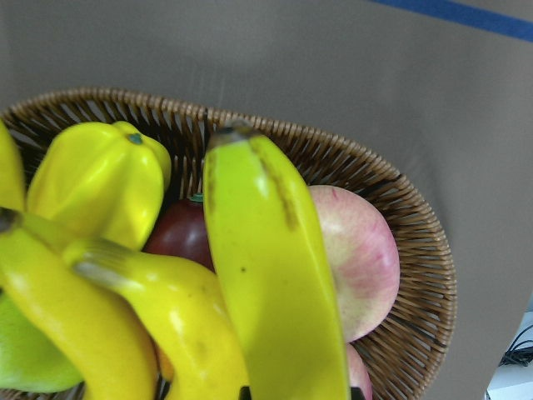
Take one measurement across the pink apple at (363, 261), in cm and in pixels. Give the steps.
Physical size ~ 6.8 cm
Endpoints: (346, 190), (378, 324)
Apparent size = sqrt((378 - 346)**2 + (324 - 190)**2) = 138 px
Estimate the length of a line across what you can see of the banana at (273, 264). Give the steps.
Physical size ~ 3.4 cm
Endpoints: (219, 278), (324, 252)
Apparent size = sqrt((324 - 219)**2 + (278 - 252)**2) = 108 px
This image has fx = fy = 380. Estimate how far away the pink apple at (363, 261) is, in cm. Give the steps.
Depth = focal length * physical size / apparent size = 380 * 6.8 / 138 = 18.7 cm
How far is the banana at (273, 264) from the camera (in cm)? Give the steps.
Depth = focal length * physical size / apparent size = 380 * 3.4 / 108 = 12.0 cm
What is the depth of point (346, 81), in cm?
23.2
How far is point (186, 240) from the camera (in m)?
0.198
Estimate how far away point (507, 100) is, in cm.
23.3
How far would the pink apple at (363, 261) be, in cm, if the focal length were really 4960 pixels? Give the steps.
Depth = focal length * physical size / apparent size = 4960 * 6.8 / 138 = 244.4 cm
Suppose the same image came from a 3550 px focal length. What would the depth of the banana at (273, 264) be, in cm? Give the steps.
Depth = focal length * physical size / apparent size = 3550 * 3.4 / 108 = 111.8 cm
